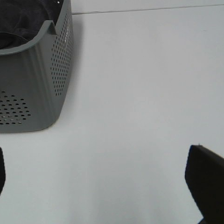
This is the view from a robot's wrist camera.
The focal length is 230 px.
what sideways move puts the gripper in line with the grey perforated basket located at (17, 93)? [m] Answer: Just about 0.109m left.
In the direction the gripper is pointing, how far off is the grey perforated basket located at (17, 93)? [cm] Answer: 21.7cm ahead.
